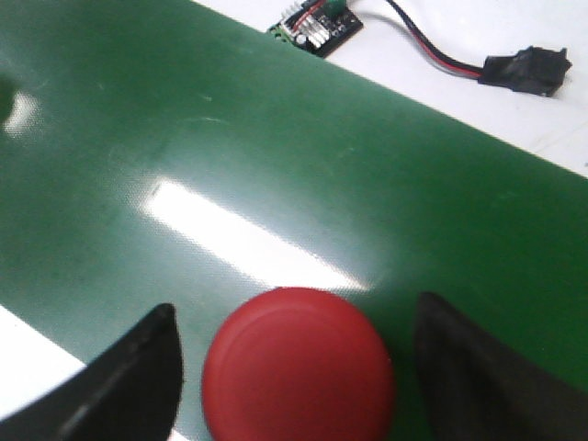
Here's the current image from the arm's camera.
distance from camera to the spot at (x=23, y=424): 66 millimeters
the spot at (x=57, y=75) distance from lens: 198 millimeters
the spot at (x=85, y=73) z distance from camera: 196 millimeters
distance camera to the spot at (x=329, y=333): 106 millimeters
